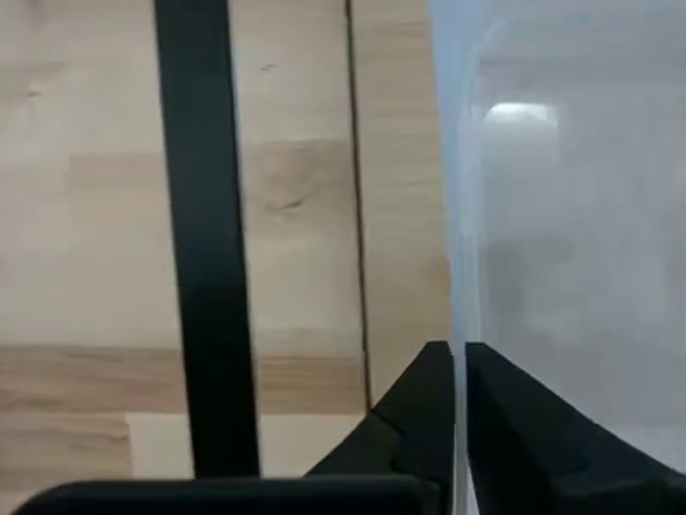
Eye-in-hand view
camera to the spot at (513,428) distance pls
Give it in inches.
~2.7 inches
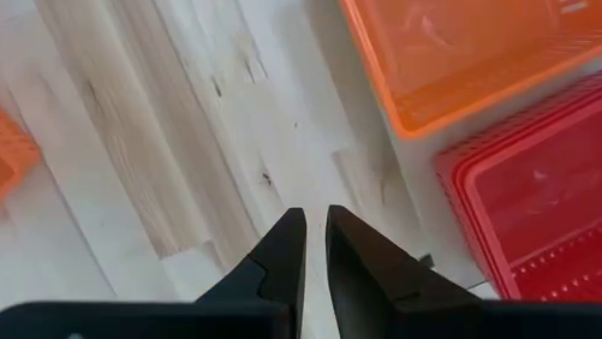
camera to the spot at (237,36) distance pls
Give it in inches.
~10.9 inches
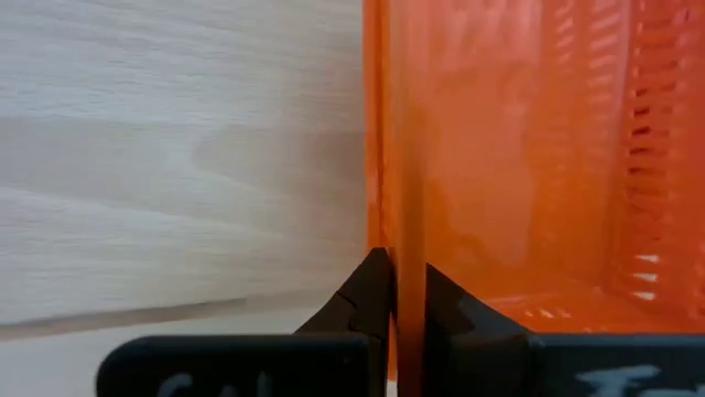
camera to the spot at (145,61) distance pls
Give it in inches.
~5.6 inches
